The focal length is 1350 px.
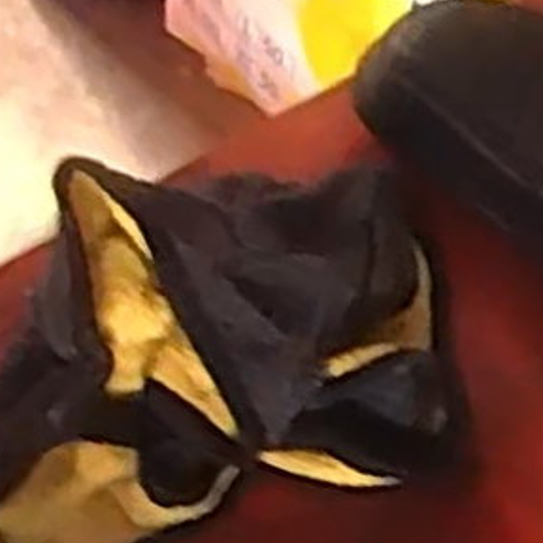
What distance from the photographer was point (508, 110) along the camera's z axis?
495 mm

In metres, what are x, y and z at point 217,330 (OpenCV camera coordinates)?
(-0.017, 0.019, 0.429)

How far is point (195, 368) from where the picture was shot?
43.1cm

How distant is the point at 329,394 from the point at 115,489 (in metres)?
0.078

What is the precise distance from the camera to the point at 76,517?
45.6 cm

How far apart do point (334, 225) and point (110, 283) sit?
8.8cm

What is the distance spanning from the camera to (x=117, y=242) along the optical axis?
0.442 meters

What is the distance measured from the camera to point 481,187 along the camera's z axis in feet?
1.628

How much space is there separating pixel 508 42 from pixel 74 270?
0.184 meters

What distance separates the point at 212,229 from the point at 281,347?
0.155 feet

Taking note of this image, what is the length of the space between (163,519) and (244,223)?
10.3 cm

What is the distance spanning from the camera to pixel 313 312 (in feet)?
1.467

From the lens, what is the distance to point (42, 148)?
1116 mm

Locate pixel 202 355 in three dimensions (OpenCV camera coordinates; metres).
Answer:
(-0.022, 0.027, 0.427)

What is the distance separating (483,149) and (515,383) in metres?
0.086

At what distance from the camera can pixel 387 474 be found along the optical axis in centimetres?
45.4

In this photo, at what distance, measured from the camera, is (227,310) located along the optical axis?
43.1 centimetres

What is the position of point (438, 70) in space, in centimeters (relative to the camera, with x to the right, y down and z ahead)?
(6.1, -7.3, 50.4)
